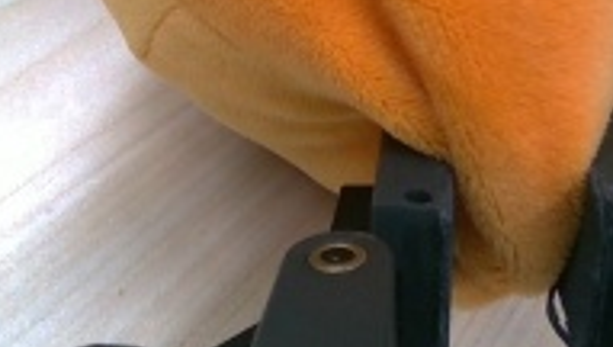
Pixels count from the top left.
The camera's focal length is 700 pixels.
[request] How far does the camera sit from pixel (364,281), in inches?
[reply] 2.7
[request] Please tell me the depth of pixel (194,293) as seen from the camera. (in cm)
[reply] 14.2
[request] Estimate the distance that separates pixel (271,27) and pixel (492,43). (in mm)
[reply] 25
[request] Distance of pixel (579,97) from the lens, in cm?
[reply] 7.5
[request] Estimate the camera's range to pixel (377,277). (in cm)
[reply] 6.9
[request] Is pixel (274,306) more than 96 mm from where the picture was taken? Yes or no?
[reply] No.
